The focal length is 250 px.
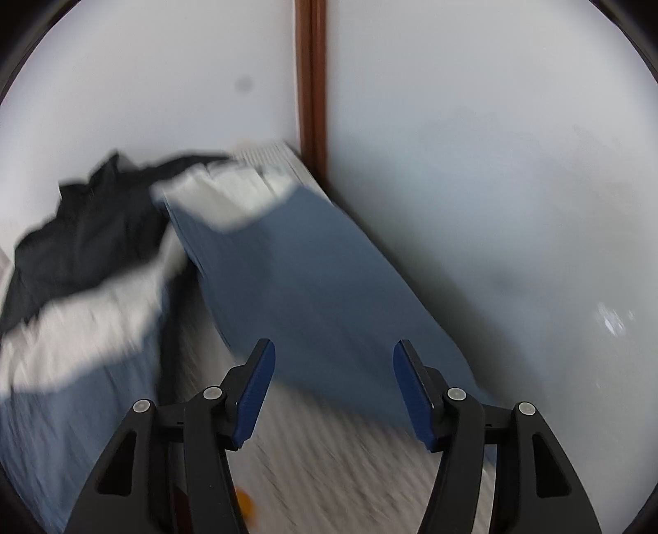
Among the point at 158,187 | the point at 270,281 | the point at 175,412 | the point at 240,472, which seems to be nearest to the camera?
the point at 175,412

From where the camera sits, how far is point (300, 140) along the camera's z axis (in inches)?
19.51

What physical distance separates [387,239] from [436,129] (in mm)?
189

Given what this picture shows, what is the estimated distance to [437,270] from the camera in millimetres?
282

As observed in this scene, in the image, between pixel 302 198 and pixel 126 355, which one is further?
pixel 302 198

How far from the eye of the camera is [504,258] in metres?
0.185

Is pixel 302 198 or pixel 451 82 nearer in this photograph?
pixel 451 82

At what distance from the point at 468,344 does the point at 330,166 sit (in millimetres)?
412

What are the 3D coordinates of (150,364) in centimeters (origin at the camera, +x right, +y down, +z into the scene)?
(-13.2, 6.0, 13.6)

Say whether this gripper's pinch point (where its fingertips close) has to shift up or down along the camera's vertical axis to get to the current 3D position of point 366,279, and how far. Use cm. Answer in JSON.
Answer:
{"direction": "up", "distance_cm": 3.6}

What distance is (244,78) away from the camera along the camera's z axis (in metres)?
0.352

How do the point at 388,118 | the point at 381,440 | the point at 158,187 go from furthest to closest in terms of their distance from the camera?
1. the point at 158,187
2. the point at 388,118
3. the point at 381,440

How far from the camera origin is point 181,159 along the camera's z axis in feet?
1.184

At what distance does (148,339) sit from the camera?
15.0 centimetres

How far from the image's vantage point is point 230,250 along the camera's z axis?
22.5cm

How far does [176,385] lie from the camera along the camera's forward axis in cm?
13.3

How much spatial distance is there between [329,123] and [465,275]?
0.374 meters

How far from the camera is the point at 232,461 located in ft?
0.387

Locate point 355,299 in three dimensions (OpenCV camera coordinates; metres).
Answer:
(0.015, 0.016, 0.201)

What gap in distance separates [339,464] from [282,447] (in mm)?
37

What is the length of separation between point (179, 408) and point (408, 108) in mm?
313

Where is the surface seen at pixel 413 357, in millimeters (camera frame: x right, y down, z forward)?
(30, 31, 94)

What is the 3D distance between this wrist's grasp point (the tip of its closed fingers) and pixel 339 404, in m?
0.051

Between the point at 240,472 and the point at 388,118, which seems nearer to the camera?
the point at 240,472

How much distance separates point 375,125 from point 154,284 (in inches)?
12.98

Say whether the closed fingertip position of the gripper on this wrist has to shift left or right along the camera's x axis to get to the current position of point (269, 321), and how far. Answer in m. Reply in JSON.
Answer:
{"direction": "left", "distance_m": 0.052}

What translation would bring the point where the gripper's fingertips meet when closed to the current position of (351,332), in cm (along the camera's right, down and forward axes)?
(1.0, 0.2, 5.2)
